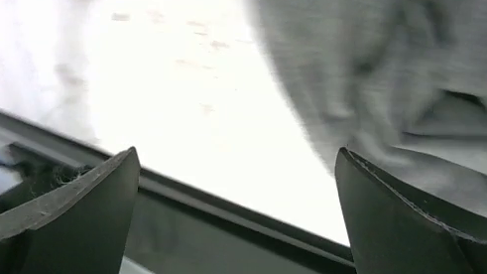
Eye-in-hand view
**Question:** 29 millimetres forward along the gripper axis — would that still leave it short of the grey cloth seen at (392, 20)? (yes/no)
**Answer:** Yes

**Question:** What is the lateral distance, with direction, from the gripper tips to the grey cloth?
**Answer:** Right: 74 millimetres

